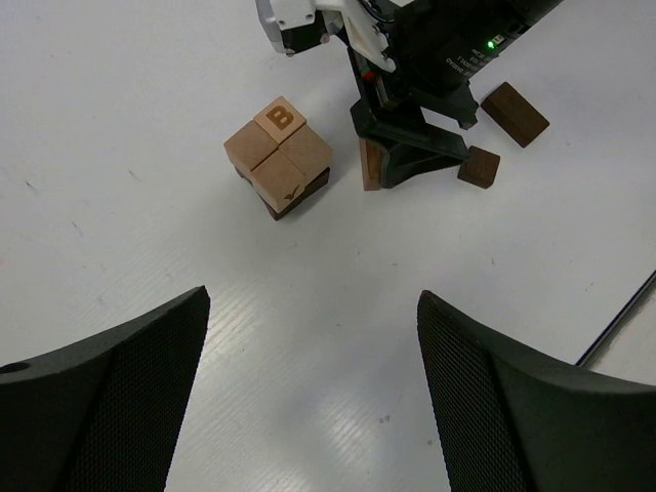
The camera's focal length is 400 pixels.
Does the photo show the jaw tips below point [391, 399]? No.
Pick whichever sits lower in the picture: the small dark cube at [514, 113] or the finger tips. The finger tips are lower in the picture.
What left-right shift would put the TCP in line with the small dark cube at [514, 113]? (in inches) 7.1 inches to the right to line up with the small dark cube at [514, 113].
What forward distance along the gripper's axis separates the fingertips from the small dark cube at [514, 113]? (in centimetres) Around 25.8 centimetres to go.
